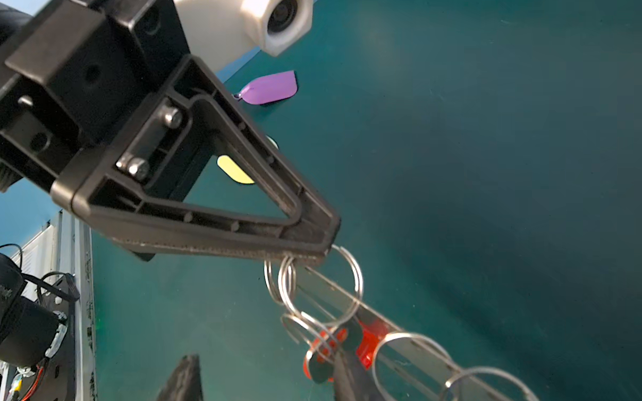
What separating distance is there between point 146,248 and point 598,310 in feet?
0.845

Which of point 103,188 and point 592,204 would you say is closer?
point 103,188

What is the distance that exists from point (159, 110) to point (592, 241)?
11.04 inches

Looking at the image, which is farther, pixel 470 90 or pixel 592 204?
pixel 470 90

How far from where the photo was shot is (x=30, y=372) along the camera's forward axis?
15.21 inches

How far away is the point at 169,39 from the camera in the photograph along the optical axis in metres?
0.114

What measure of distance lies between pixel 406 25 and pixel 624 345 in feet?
1.352

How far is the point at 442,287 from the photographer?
0.287m

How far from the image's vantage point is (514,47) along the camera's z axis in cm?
40.0

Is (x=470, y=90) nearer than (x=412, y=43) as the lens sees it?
Yes

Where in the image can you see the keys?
[327,351]

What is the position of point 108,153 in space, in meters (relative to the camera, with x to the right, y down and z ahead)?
(-0.073, -0.015, 0.112)

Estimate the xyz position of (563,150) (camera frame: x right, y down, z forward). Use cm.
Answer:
(18.6, -3.9, 31.3)

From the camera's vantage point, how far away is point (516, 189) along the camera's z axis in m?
0.309

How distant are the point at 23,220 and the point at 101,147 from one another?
70.0 centimetres

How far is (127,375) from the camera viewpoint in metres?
0.350

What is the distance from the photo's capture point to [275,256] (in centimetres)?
13.3

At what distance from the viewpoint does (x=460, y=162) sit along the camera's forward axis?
1.131 feet
